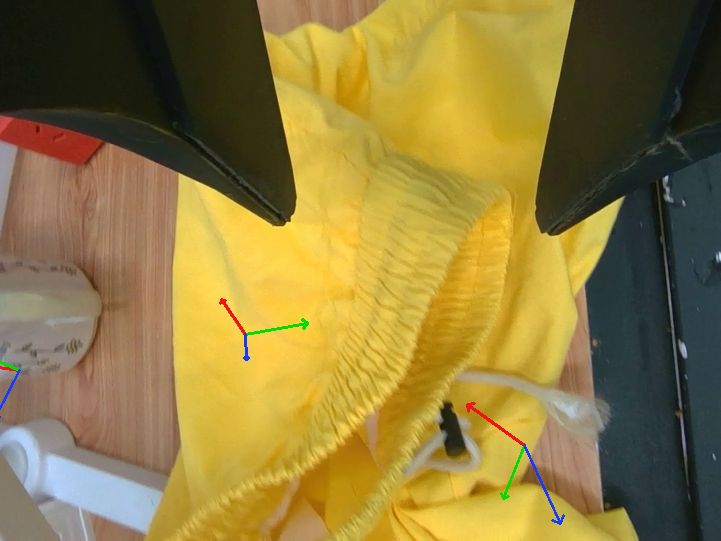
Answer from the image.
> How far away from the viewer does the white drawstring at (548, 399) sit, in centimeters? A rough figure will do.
20 centimeters
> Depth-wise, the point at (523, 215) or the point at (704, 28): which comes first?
The point at (704, 28)
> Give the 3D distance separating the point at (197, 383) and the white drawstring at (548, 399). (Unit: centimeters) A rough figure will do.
19 centimeters
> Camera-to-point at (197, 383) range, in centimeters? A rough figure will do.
29 centimeters
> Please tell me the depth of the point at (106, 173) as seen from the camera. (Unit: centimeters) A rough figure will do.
40 centimeters
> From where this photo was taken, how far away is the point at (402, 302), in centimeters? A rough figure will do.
19 centimeters
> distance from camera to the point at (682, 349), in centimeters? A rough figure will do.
21 centimeters
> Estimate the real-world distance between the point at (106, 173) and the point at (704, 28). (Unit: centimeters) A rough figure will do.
42 centimeters
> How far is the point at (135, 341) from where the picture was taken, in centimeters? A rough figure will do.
37 centimeters
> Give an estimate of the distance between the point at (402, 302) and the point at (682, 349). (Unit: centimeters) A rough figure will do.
13 centimeters
